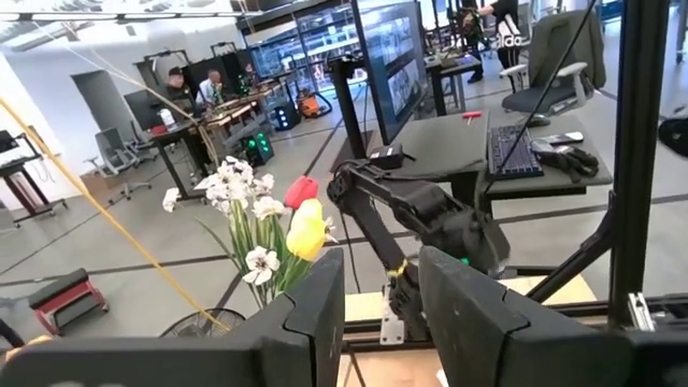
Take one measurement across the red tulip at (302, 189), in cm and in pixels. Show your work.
Real size ≈ 4.5 cm
Opposite edges: (285, 201), (316, 181)
Apparent size = √((316 − 285)² + (201 − 181)²) = 37 px
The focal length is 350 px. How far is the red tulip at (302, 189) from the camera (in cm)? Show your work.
Distance from the camera = focal length × real size ÷ apparent size = 350 × 4.5 ÷ 37 = 42.6 cm
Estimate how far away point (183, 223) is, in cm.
381.8
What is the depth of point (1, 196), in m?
4.722
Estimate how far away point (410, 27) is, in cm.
135.9
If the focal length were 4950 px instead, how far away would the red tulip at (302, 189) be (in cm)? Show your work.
Distance from the camera = focal length × real size ÷ apparent size = 4950 × 4.5 ÷ 37 = 602.0 cm
